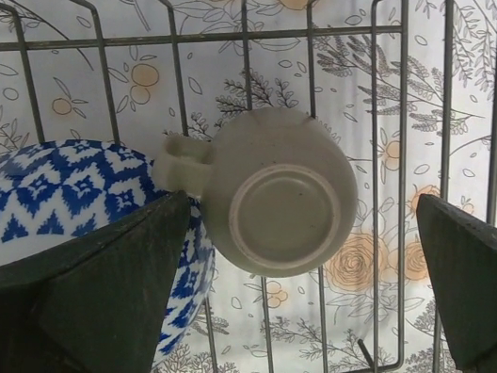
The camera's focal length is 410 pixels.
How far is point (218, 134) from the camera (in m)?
0.17
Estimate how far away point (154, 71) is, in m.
0.20
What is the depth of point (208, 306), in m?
0.23
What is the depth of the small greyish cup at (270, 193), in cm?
15.1
